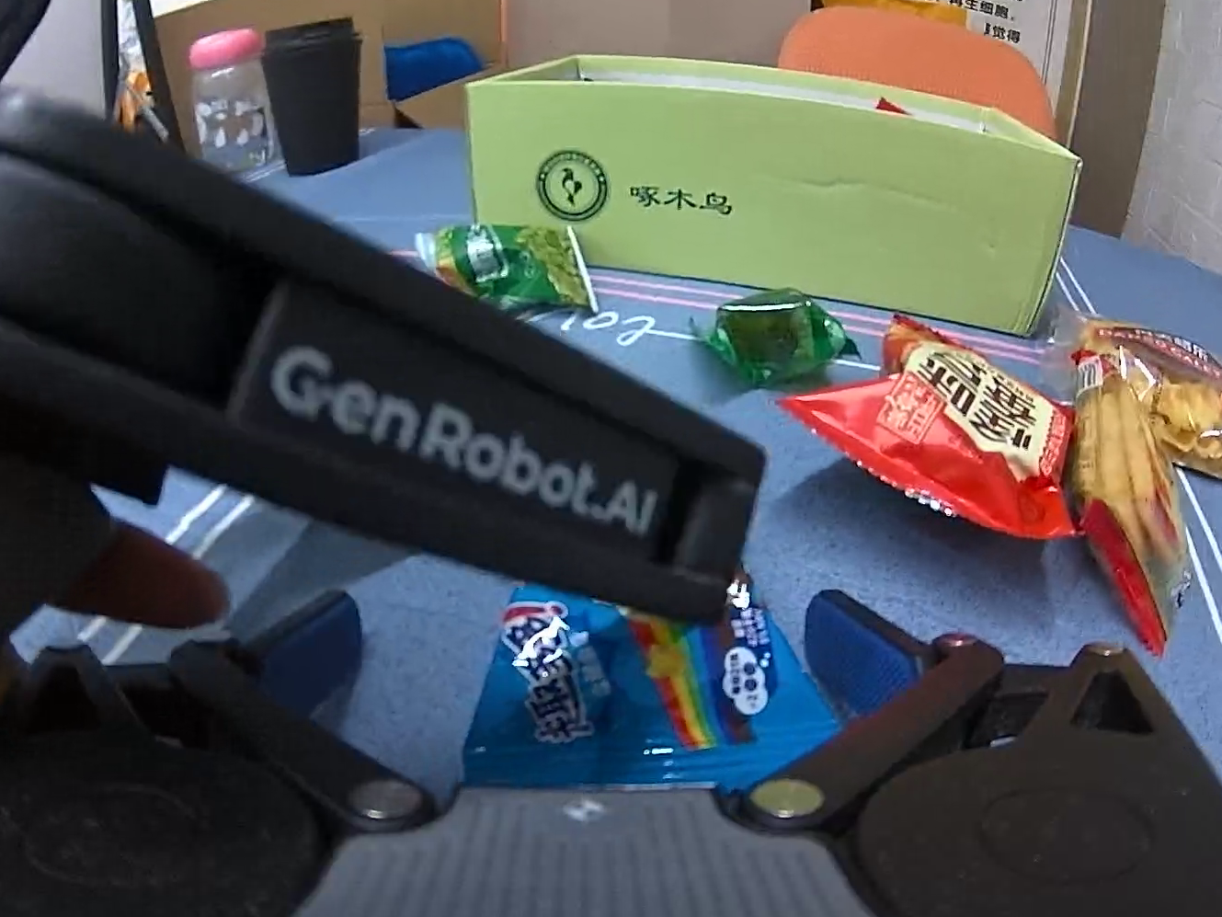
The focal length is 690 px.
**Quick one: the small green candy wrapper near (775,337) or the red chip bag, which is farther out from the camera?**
small green candy wrapper

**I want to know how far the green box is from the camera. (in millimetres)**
279

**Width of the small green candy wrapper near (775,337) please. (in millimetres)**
39

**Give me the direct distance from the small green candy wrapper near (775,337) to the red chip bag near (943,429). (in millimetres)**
79

